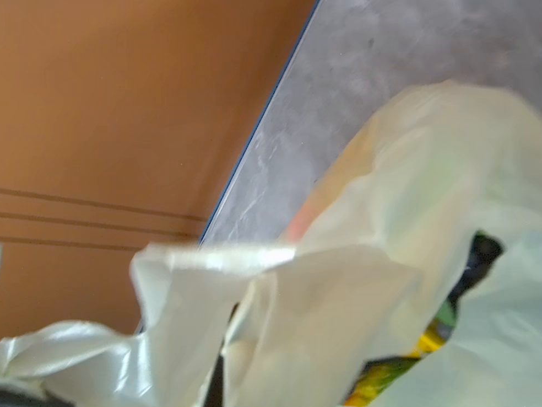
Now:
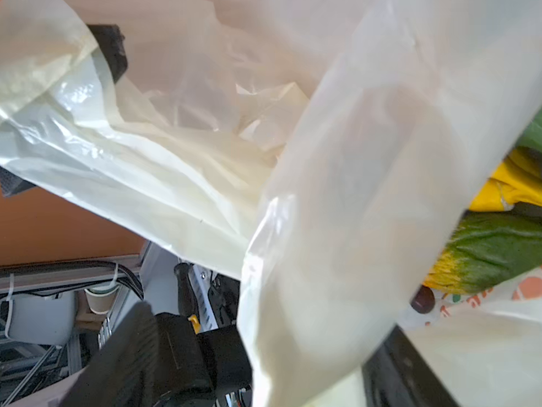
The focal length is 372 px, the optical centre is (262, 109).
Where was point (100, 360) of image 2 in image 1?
on the gripper
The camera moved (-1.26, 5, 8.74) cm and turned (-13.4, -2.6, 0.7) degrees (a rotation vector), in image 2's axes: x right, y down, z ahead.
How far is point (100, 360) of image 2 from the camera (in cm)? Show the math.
In image 1: it moves with the camera, so can't triangulate
Depth ≈ 7.1 cm
